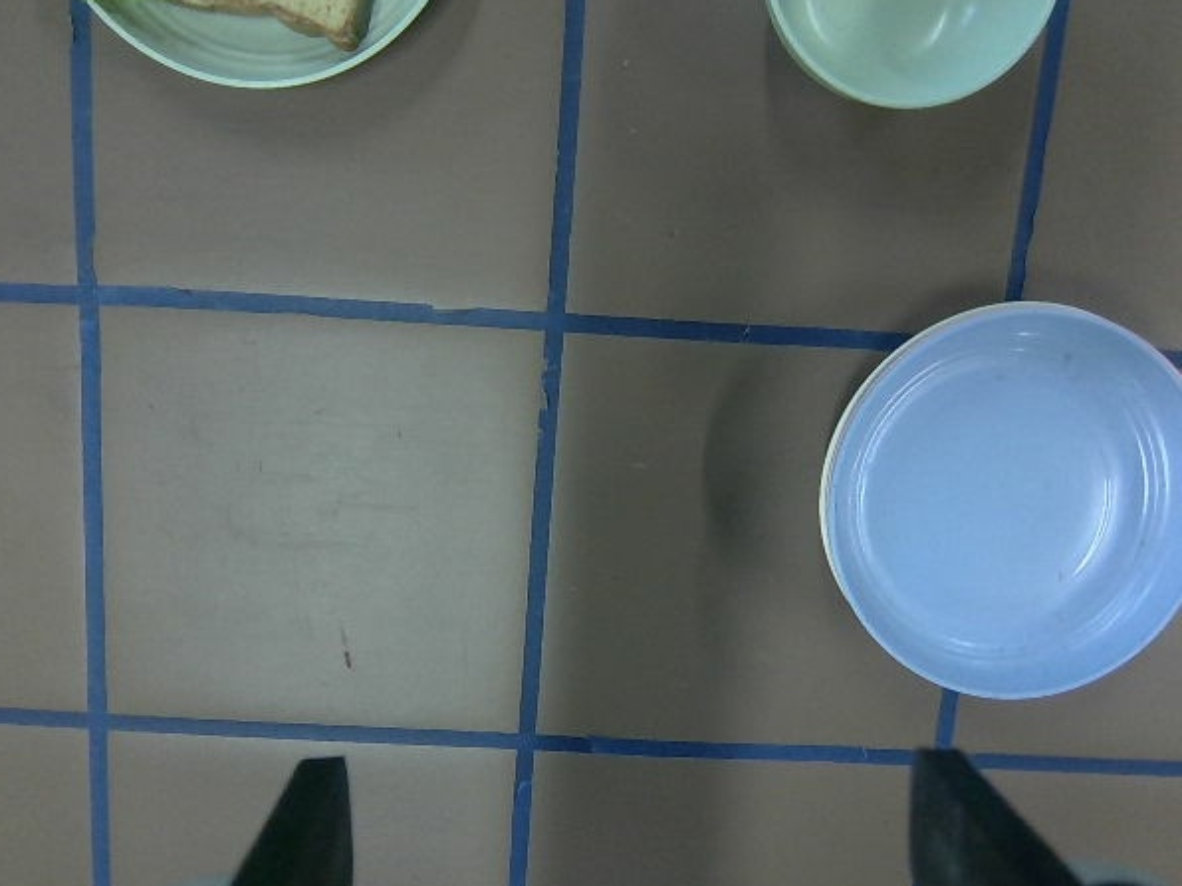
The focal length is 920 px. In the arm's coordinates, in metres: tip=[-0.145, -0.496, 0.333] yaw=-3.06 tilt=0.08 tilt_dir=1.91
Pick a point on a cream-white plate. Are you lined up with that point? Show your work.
Cream-white plate: pixel (219, 48)
Going straight down, the gripper lands at: (563, 436)
Gap right in the image ~ -0.168 m
Gap up in the image ~ 0.198 m
Image right, in the arm's axes = (cos(yaw), sin(yaw)) = (cos(-3.06), sin(-3.06)) = (-0.997, -0.082)
Image up, in the arm's axes = (-sin(yaw), cos(yaw)) = (0.082, -0.997)
Move = gap right * image right + gap up * image up = -0.168 * (-0.997, -0.082) + 0.198 * (0.082, -0.997) = (0.184, -0.184) m
Goal = tip + move = (-0.145, -0.496) + (0.184, -0.184) = (0.039, -0.680) m
Length of the move = sqrt(0.184**2 + (-0.184)**2) = 0.260 m
Lined up (within 0.02 m)? 0.260 >= 0.02, so no
